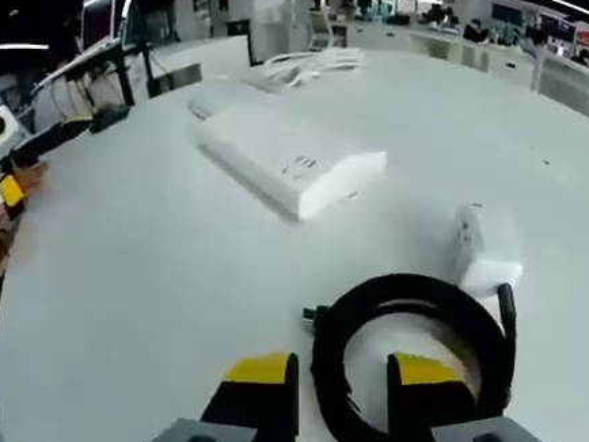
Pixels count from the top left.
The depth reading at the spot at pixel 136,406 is 4.4 inches.
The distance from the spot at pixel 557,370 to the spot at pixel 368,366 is 4.7 inches.
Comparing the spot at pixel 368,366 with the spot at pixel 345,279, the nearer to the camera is the spot at pixel 368,366.
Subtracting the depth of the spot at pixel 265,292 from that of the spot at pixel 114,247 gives 1.5 inches.
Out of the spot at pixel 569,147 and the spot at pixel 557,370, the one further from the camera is the spot at pixel 569,147.
